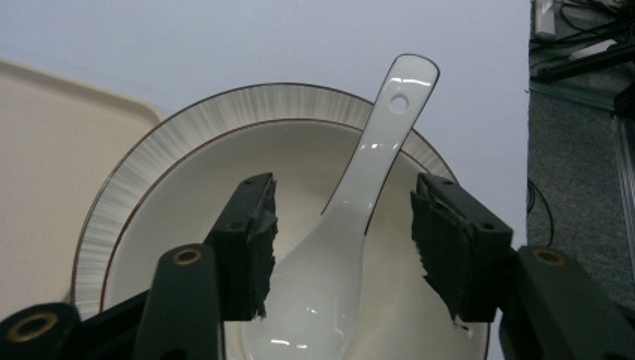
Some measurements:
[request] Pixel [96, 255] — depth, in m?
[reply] 0.146 m
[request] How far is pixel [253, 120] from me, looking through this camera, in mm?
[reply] 196 mm
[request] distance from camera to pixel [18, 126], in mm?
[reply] 206 mm
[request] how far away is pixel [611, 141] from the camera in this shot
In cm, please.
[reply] 109.8 cm
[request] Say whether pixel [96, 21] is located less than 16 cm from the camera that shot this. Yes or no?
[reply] no
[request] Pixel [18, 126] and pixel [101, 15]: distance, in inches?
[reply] 4.7 in
